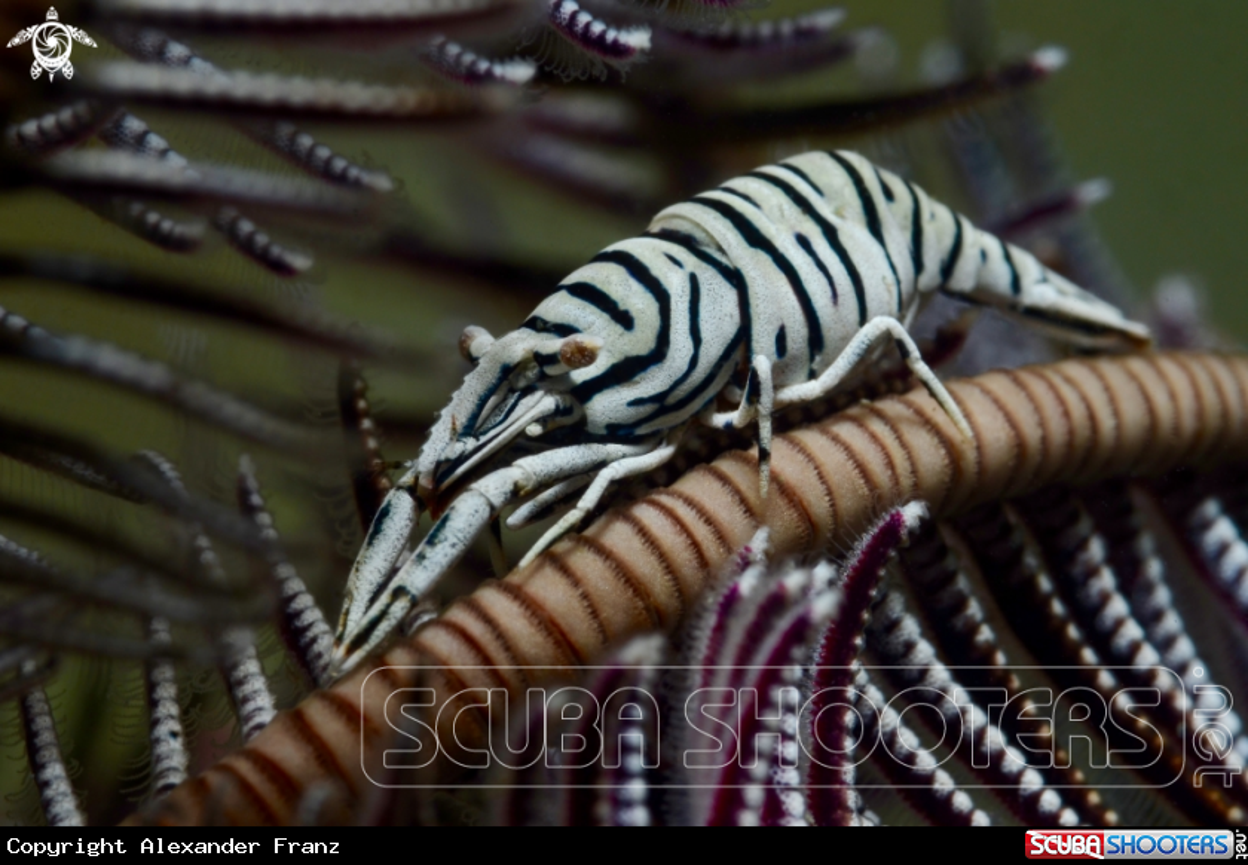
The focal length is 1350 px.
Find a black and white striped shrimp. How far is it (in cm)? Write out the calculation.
Location: (691, 354)
Edge pixels: (358, 556), (970, 223)
Size in the image = √((970 − 358)² + (556 − 223)²) = 697 px
Actual size ≈ 1.5 cm
Depth = focal length × actual size ÷ size in the image = 1350 × 1.5 ÷ 697 = 2.9 cm
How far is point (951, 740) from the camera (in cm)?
2.9
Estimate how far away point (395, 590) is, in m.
0.025
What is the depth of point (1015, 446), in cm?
3.0
